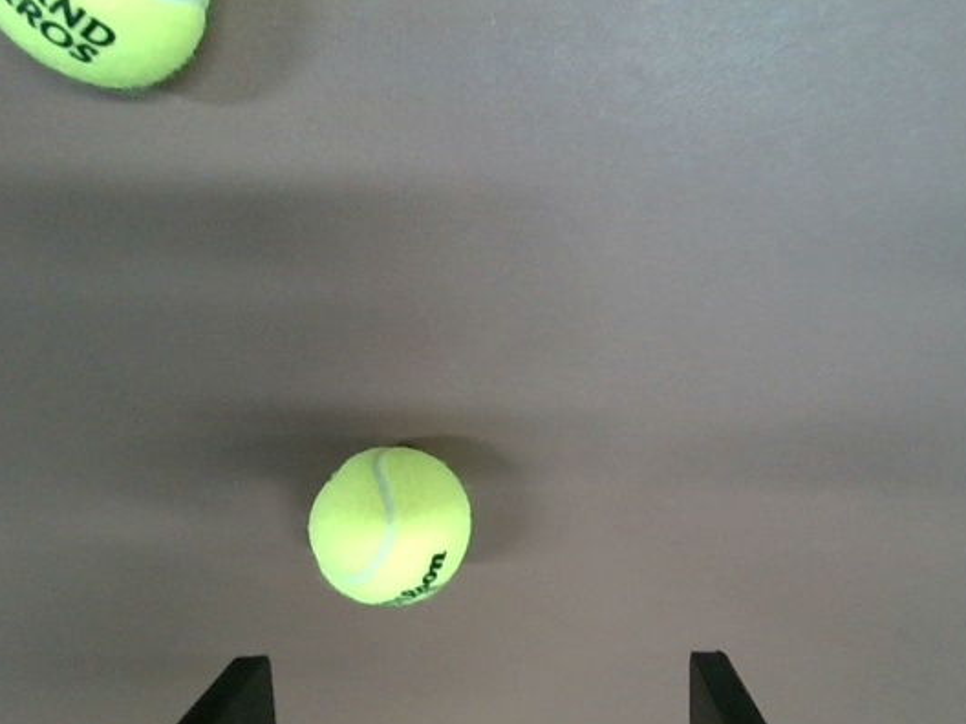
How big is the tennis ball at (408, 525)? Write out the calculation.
Actual span ≈ 6.5 cm
Endpoints: (310, 525), (471, 525)
Span in pixels = 471 − 310 = 161 px
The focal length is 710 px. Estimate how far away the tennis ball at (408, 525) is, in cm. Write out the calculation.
Depth = focal length × actual span ÷ span in pixels = 710 × 6.5 ÷ 161 = 28.7 cm
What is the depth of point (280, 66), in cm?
26.4
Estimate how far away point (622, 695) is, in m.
0.388
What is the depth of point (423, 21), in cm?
26.0
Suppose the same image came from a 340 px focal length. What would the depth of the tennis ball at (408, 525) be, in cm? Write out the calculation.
Depth = focal length × actual span ÷ span in pixels = 340 × 6.5 ÷ 161 = 13.7 cm
